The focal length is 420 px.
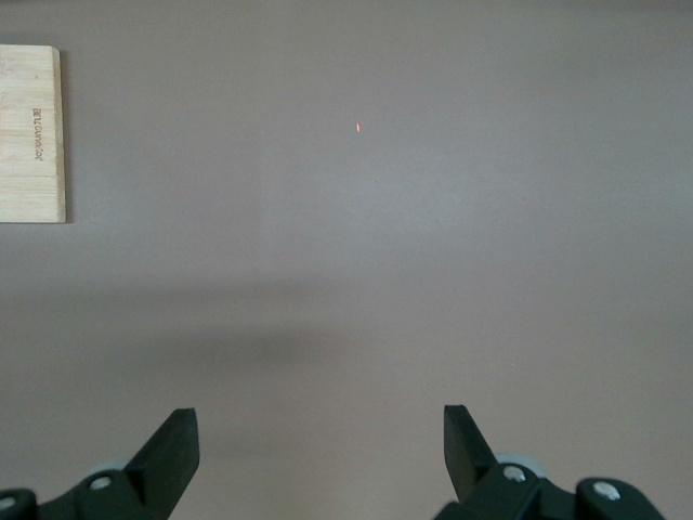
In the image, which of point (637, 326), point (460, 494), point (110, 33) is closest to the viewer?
point (460, 494)

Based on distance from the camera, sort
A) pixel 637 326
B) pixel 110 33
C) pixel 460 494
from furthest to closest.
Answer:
pixel 637 326, pixel 110 33, pixel 460 494

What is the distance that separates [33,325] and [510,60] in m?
0.790

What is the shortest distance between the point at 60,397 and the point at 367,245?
0.506m

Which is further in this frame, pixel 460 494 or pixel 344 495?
pixel 344 495

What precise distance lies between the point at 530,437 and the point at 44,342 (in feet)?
2.409

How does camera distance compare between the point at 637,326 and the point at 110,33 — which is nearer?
the point at 110,33

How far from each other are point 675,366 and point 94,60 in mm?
959

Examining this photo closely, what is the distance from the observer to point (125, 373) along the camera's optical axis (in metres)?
0.613

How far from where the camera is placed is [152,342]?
61.1 cm

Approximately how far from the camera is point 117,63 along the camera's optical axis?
58.5 cm

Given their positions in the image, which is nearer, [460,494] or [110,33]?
[460,494]

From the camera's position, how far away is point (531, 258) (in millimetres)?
612

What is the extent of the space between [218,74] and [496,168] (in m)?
0.419

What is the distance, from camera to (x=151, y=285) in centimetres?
60.6

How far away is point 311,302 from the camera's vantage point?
611 millimetres

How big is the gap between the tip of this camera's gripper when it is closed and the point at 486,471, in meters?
0.071

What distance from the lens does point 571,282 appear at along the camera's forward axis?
61.5 centimetres

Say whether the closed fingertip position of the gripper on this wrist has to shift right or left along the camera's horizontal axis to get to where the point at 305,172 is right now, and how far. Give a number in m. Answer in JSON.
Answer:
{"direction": "left", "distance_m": 0.051}

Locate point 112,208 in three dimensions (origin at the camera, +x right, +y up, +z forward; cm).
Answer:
(-34.1, 7.6, 59.8)

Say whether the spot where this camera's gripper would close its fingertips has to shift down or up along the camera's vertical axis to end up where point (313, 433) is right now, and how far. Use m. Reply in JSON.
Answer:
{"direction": "down", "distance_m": 0.197}

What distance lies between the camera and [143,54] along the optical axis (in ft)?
1.920

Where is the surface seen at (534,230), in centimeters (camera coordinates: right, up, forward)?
(27.0, 4.6, 60.9)

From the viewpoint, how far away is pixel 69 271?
60.2 centimetres

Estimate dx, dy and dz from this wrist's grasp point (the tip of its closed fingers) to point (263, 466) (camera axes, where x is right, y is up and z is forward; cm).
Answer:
(-11.8, -24.7, 46.1)

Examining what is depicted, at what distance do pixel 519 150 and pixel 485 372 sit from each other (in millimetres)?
329

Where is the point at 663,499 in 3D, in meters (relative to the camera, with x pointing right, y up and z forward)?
(0.481, -0.365, 0.638)
